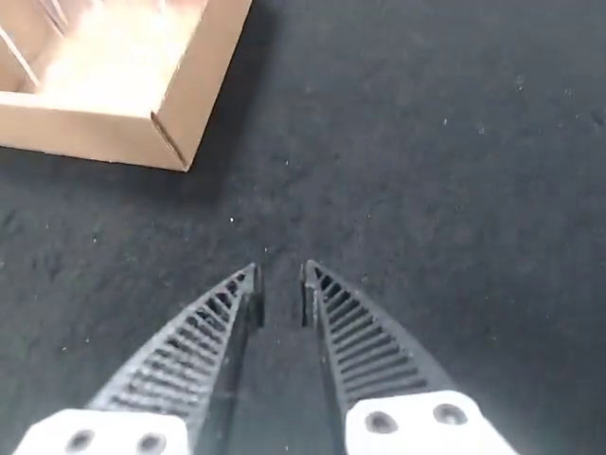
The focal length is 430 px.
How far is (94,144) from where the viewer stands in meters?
0.247

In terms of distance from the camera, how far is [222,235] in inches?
9.25

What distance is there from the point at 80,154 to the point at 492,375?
260mm

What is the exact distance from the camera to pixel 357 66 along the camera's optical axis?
0.897 feet

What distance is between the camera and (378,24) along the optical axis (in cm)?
28.8

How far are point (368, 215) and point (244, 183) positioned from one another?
75 millimetres

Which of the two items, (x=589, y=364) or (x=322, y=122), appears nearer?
(x=589, y=364)

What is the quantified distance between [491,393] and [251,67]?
0.774ft

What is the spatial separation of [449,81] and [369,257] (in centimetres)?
12.4

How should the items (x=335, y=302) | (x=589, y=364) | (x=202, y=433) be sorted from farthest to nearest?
(x=589, y=364)
(x=335, y=302)
(x=202, y=433)

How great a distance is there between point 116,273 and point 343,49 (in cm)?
19.7

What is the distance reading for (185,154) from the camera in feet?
0.805

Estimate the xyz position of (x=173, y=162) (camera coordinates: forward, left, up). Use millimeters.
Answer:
(246, 79, 38)

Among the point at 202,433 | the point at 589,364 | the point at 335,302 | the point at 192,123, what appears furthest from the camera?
the point at 192,123

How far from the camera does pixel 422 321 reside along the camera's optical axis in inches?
7.91

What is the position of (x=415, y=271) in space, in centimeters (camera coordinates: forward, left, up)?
(21.1, -5.2, -2.2)

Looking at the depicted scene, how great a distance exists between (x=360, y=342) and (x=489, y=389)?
114mm

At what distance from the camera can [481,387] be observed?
186 mm

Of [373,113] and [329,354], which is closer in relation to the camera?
[329,354]

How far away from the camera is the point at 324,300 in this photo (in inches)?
4.61

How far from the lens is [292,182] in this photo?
9.58 inches

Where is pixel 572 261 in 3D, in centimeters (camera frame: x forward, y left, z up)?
(20.3, -12.4, -1.6)

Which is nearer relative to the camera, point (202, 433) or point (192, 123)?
point (202, 433)
